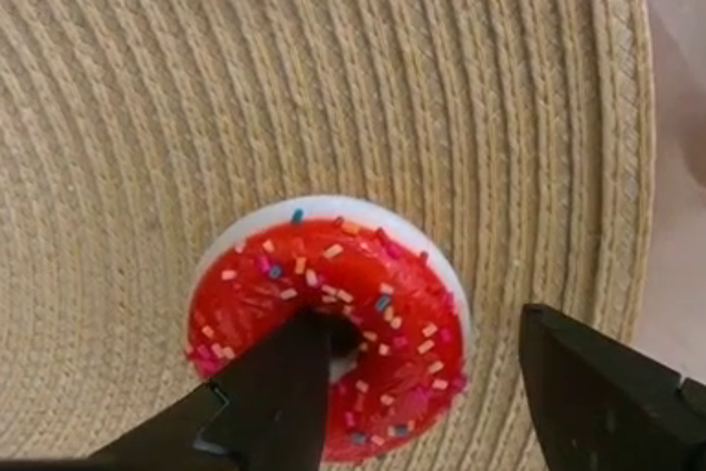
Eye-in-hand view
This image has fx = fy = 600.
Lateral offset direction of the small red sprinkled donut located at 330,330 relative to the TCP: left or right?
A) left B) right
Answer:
A
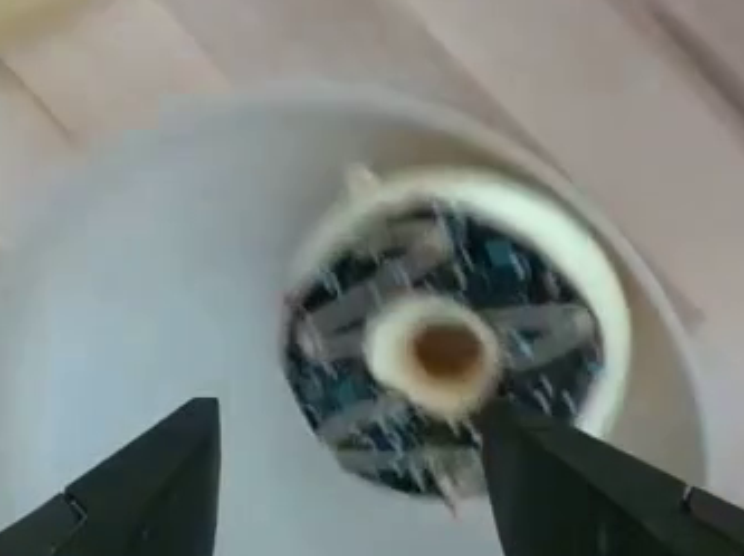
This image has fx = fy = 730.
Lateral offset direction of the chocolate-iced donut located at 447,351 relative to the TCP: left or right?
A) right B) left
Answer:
A
